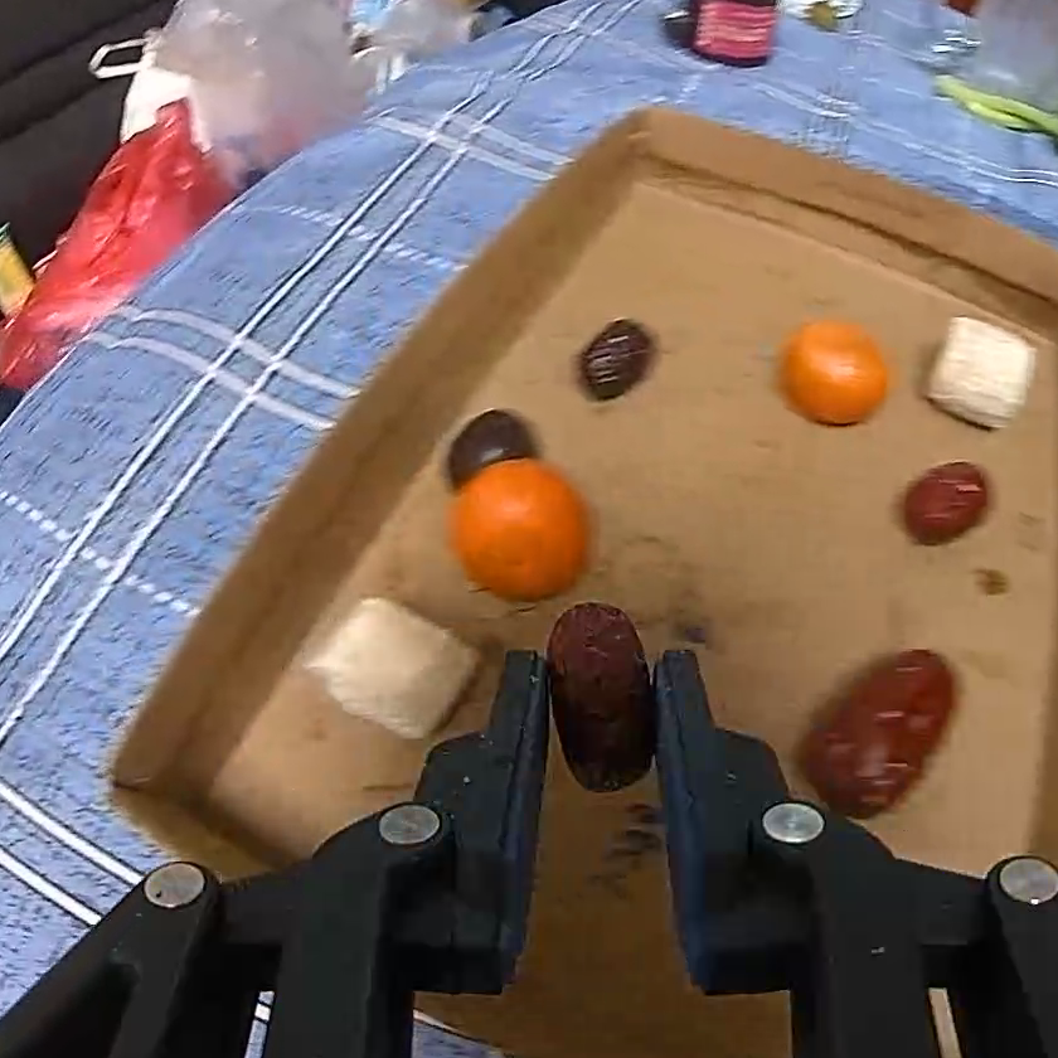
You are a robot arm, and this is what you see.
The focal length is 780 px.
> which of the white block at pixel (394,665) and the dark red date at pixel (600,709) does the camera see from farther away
the white block
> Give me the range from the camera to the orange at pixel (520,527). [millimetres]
174 mm
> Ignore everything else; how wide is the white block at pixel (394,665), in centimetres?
3.1 cm
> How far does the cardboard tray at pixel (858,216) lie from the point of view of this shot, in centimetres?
28.7 cm
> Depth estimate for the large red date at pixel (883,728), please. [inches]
6.1 in
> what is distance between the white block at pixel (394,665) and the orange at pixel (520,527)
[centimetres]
4.2 cm
